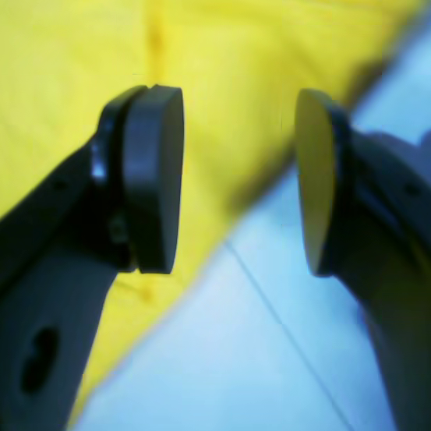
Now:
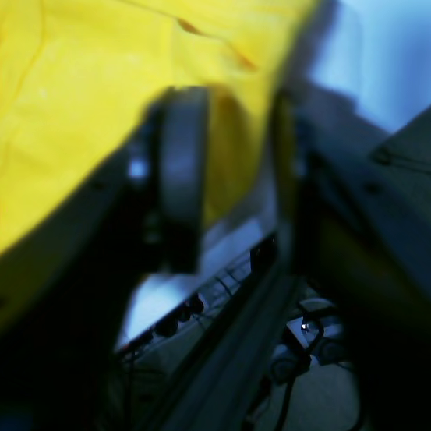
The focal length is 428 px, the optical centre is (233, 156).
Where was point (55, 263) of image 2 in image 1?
on the gripper
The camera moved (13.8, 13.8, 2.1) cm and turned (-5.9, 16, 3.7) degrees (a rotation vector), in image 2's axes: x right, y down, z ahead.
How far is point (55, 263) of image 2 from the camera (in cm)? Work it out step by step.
Match in image 1: it moves with the camera, so can't triangulate
Depth by eye ≈ 6.5 cm
